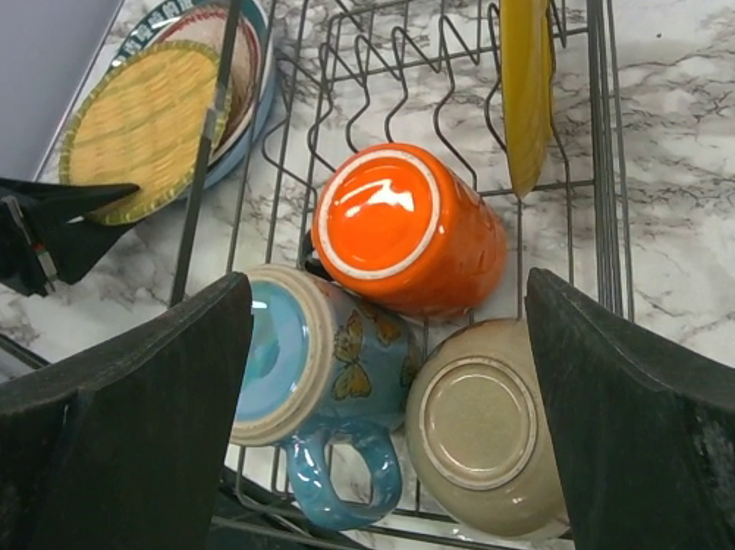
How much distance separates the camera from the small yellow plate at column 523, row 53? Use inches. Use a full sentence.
The camera sees the small yellow plate at column 523, row 53 at a depth of 10.5 inches.
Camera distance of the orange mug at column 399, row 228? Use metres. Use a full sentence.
Looking through the camera, the orange mug at column 399, row 228 is about 0.288 metres away.
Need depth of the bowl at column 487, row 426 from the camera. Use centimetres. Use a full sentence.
From the viewpoint of this photo, the bowl at column 487, row 426 is 26.2 centimetres away.
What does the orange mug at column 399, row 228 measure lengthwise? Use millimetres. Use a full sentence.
The maximum extent of the orange mug at column 399, row 228 is roughly 117 millimetres.
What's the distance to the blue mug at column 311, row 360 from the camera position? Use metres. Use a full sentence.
The estimated depth of the blue mug at column 311, row 360 from the camera is 0.252 metres.
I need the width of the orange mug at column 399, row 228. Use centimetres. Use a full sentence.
The orange mug at column 399, row 228 is approximately 7.7 centimetres in width.
